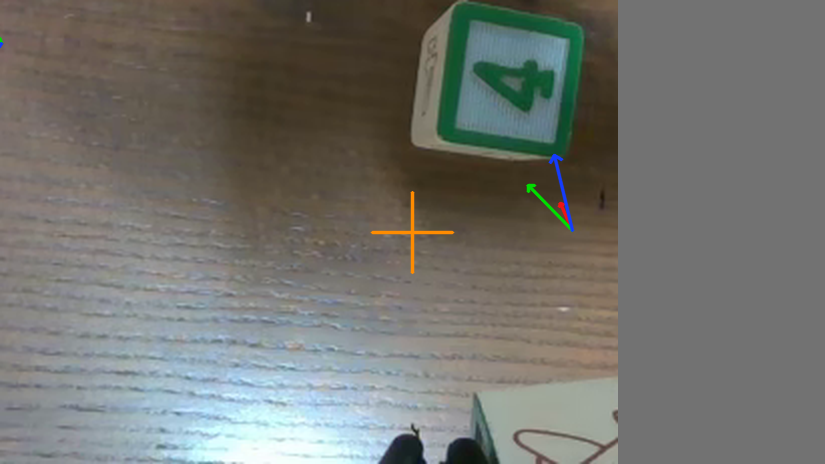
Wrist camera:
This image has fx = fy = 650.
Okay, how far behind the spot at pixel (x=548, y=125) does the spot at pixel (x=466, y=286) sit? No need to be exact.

roughly 0.03 meters

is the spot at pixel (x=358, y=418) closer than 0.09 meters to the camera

no

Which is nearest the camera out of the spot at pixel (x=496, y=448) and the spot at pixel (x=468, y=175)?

the spot at pixel (x=496, y=448)

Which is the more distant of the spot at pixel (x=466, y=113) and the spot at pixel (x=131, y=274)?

the spot at pixel (x=131, y=274)

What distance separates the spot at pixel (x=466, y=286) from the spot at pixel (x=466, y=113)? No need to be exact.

roughly 0.05 meters

